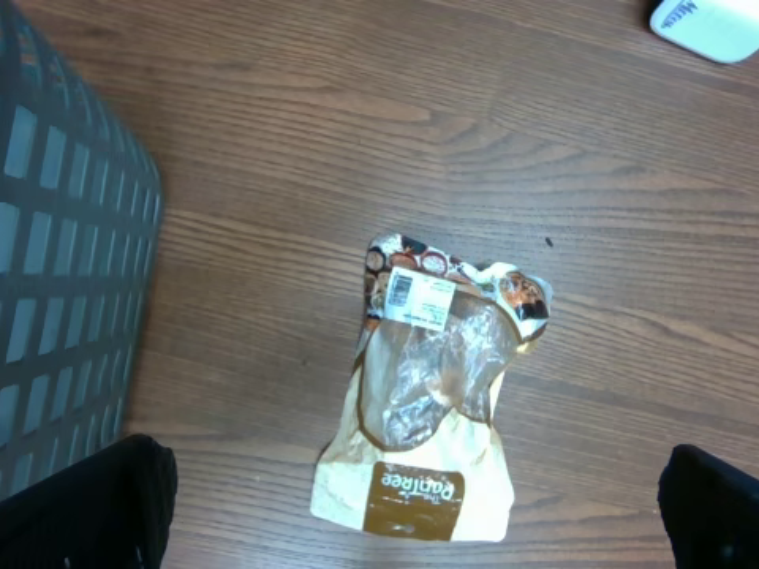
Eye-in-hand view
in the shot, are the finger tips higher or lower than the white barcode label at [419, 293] In the shot, the finger tips appear lower than the white barcode label at [419, 293].
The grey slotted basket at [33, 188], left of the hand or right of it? Left, as far as I can tell.
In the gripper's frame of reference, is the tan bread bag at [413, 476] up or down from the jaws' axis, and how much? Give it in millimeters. Shift 217mm down.
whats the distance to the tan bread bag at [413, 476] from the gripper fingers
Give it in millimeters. That's about 298mm.
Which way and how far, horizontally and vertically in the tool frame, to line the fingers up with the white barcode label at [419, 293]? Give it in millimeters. It's 4mm right and 100mm down.
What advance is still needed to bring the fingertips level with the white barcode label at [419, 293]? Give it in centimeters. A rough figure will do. Roughly 27cm.
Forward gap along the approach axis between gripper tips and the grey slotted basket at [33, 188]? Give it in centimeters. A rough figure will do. 13cm or so.
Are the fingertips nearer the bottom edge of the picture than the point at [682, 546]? No.
